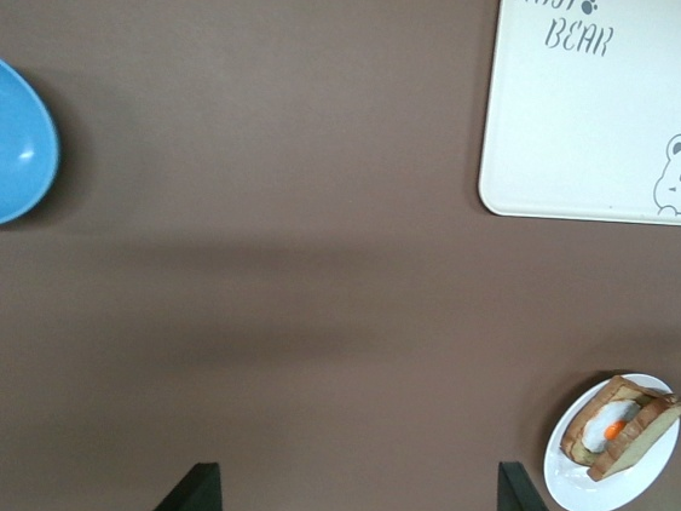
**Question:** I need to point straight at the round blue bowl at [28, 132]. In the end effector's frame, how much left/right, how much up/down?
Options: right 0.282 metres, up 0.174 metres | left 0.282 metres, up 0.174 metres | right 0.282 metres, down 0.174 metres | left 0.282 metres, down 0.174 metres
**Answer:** left 0.282 metres, up 0.174 metres

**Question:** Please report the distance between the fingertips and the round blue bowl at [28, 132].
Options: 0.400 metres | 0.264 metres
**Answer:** 0.400 metres

